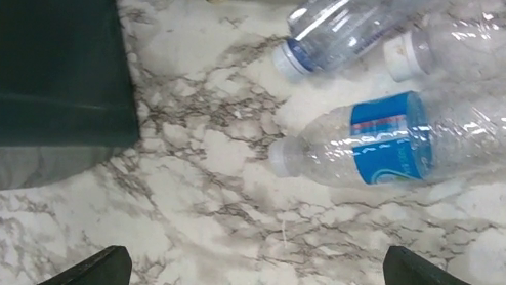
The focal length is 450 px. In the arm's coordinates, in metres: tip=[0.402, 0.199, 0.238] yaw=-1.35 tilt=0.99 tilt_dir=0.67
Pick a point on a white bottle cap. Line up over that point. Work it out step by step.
White bottle cap: at (403, 47)
Spot straight below the gripper: (423, 216)
Gap right in the picture ≈ -0.002 m
Gap up in the picture ≈ 0.115 m
Picture right, in the arm's axes = (cos(yaw), sin(yaw)) = (cos(-1.35), sin(-1.35)) = (0.219, -0.976)
Picture up, in the arm's axes = (-sin(yaw), cos(yaw)) = (0.976, 0.219)
Move = gap right × picture right + gap up × picture up = -0.002 × (0.219, -0.976) + 0.115 × (0.976, 0.219) = (0.112, 0.027) m
New position = tip + move = (0.402, 0.199) + (0.112, 0.027) = (0.514, 0.226) m
Distance to move = √(0.112² + 0.027²) = 0.115 m
Already lined up (within 0.02 m)? 0.115 ≥ 0.02, so no
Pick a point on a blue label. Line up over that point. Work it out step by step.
Blue label: at (387, 120)
Spot straight below the gripper: (423, 216)
Gap right in the picture ≈ -0.008 m
Gap up in the picture ≈ 0.065 m
Picture right, in the arm's axes = (cos(yaw), sin(yaw)) = (cos(-1.35), sin(-1.35)) = (0.219, -0.976)
Picture up, in the arm's axes = (-sin(yaw), cos(yaw)) = (0.976, 0.219)
Move = gap right × picture right + gap up × picture up = -0.008 × (0.219, -0.976) + 0.065 × (0.976, 0.219) = (0.062, 0.022) m
New position = tip + move = (0.402, 0.199) + (0.062, 0.022) = (0.464, 0.221) m
Distance to move = √(0.062² + 0.022²) = 0.066 m
Already lined up (within 0.02 m)? 0.066 ≥ 0.02, so no
